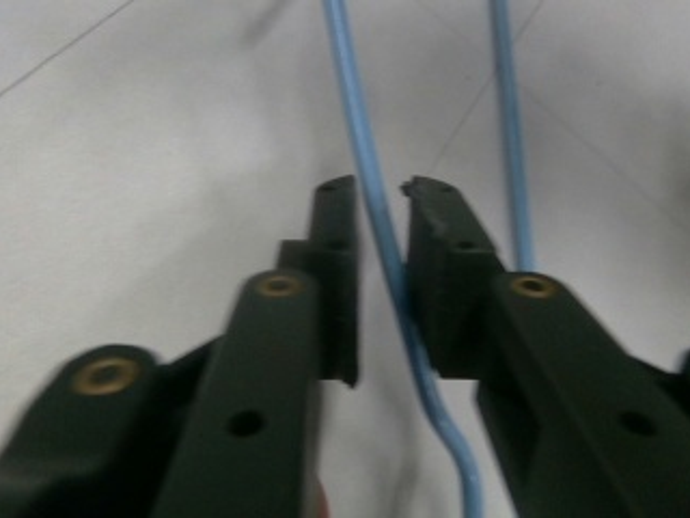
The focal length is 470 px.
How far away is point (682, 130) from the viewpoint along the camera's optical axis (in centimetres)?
19.0

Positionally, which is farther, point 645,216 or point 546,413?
point 645,216

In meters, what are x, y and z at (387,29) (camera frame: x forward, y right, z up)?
(0.154, 0.014, 0.076)

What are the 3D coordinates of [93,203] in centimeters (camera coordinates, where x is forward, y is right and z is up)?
(10.7, -5.7, 1.3)

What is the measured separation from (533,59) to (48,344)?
0.18 meters

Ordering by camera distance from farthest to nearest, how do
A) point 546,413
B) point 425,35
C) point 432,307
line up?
point 425,35 > point 432,307 > point 546,413

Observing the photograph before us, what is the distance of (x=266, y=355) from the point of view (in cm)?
6.3

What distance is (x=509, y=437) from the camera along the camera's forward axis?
0.07m

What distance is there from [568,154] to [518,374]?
0.12m

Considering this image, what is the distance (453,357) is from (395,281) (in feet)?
0.07

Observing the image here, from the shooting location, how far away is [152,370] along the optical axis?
63 millimetres

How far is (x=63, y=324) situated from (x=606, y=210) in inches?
6.56

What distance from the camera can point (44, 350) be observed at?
9.5 centimetres

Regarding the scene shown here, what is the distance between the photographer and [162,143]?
11.6 cm

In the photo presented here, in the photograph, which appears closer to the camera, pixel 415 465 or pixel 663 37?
pixel 415 465

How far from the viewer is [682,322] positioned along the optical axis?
0.16 m

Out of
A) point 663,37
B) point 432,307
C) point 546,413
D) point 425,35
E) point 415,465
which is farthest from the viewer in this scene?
point 663,37

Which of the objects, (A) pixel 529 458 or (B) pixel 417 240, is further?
(B) pixel 417 240

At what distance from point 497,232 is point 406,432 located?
66 millimetres

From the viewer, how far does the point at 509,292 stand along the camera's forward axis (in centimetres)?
7.7

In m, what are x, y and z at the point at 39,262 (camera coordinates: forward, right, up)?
(0.099, -0.065, -0.001)

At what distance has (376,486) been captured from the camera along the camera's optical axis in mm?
109

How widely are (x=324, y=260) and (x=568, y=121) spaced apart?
13.1cm
